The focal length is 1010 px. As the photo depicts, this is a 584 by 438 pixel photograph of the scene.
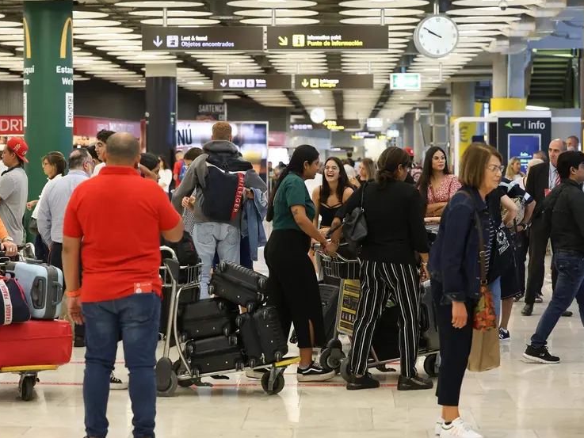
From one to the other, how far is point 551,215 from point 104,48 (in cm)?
1649

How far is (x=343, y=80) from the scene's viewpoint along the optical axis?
64.3 feet

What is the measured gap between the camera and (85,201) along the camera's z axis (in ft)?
14.6

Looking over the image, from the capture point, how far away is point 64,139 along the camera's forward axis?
1222 cm

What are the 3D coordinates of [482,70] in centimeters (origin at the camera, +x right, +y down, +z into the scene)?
(581, -453, 3110)

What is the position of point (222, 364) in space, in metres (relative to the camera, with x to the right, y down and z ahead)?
(-0.42, 0.88, 6.15)

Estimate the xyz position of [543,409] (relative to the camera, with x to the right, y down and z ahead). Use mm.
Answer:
(1446, 1092, 5850)

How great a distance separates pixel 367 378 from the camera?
6373mm

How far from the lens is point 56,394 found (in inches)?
245

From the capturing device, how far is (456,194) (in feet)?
16.0

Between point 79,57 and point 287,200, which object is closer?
point 287,200

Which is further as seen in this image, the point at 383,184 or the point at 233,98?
the point at 233,98

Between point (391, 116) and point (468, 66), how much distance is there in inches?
1017

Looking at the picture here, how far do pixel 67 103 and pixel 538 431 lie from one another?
8.40 meters

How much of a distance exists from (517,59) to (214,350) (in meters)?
20.2

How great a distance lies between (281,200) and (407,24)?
1122cm

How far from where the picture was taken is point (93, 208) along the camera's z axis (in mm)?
4431

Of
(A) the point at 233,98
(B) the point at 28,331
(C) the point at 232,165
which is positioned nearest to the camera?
(B) the point at 28,331

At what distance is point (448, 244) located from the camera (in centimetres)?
476

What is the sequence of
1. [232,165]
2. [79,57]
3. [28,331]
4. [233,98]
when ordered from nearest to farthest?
[28,331] < [232,165] < [79,57] < [233,98]

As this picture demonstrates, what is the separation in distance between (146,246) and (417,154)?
1740 inches

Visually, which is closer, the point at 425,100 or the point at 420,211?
the point at 420,211

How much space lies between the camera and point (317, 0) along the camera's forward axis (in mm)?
14914
